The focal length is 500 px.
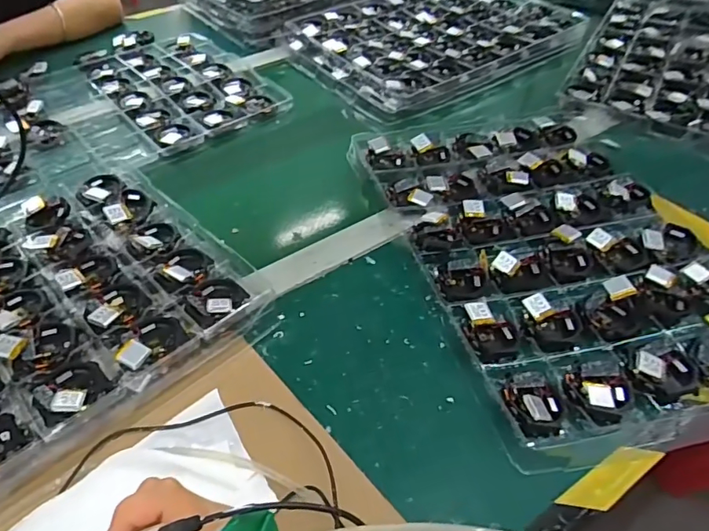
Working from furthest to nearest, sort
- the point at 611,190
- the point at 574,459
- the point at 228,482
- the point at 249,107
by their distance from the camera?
1. the point at 249,107
2. the point at 611,190
3. the point at 574,459
4. the point at 228,482

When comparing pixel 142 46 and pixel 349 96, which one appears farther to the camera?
pixel 142 46

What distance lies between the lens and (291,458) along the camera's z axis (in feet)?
1.172

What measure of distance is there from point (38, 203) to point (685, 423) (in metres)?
0.629

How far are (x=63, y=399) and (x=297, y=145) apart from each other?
0.466m

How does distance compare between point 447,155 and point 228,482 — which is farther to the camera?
point 447,155

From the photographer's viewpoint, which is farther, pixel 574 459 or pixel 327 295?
pixel 327 295

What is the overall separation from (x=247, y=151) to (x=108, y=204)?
0.219 metres

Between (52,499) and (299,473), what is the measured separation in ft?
0.587

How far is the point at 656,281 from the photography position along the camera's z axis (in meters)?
0.504

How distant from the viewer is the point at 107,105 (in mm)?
704

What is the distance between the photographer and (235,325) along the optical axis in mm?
432

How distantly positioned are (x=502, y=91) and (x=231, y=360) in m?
0.676

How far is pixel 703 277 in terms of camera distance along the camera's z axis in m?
0.514

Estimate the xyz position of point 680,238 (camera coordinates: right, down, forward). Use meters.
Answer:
(0.328, -0.025, 0.563)

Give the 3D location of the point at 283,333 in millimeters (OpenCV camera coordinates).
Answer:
(-68, 65, 453)

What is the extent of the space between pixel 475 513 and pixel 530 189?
1.239 ft

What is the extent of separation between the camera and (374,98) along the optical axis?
75.2 centimetres

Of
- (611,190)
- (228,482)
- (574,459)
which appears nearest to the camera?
(228,482)

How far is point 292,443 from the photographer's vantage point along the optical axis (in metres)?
0.366

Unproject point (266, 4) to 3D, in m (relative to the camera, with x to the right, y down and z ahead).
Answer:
(-0.158, -0.443, 0.867)

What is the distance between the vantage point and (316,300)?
1.592 ft

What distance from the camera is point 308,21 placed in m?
0.875
